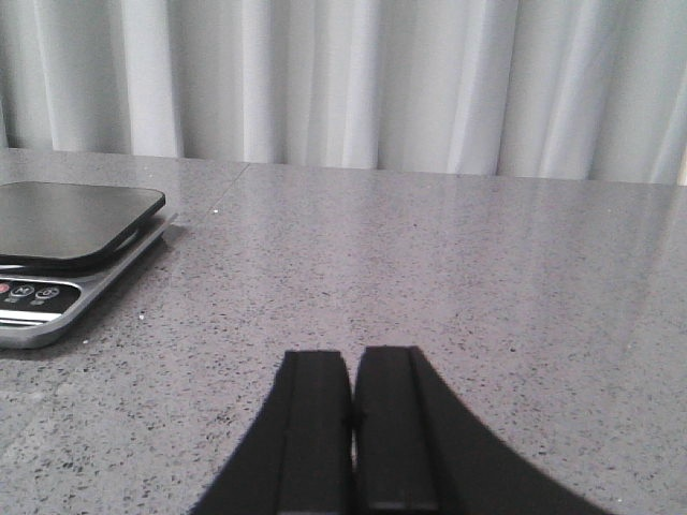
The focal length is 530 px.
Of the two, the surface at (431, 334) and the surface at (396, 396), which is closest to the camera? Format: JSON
{"result": "surface at (396, 396)"}
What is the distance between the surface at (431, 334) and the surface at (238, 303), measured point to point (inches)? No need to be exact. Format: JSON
{"result_in": 5}
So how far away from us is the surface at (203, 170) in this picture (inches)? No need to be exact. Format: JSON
{"result_in": 26}
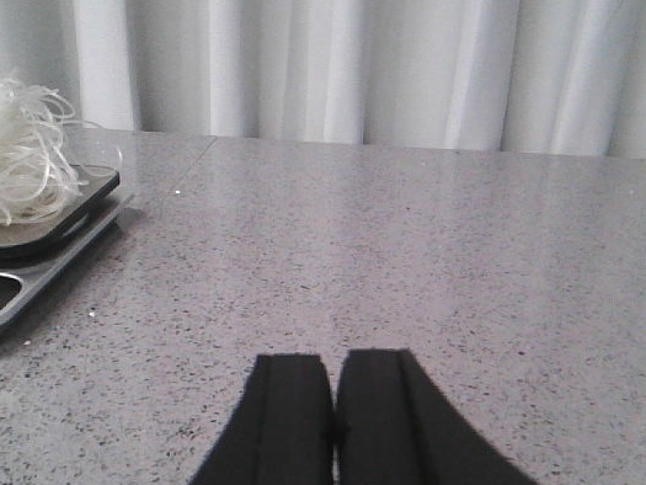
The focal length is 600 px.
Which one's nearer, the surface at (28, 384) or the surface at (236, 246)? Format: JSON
{"result": "surface at (28, 384)"}
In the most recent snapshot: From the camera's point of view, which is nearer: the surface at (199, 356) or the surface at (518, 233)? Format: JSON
{"result": "surface at (199, 356)"}
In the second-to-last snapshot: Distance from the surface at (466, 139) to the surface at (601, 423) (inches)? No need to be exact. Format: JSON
{"result_in": 19}
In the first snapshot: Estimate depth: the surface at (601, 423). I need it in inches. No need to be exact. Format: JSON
{"result_in": 10}
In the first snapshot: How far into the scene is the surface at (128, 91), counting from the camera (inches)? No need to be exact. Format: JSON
{"result_in": 27}
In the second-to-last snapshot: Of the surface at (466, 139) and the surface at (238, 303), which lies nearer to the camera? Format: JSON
{"result": "surface at (238, 303)"}
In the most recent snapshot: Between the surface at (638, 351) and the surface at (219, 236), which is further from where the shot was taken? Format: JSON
{"result": "surface at (219, 236)"}
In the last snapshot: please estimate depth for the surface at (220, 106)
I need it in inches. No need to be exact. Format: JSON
{"result_in": 27}
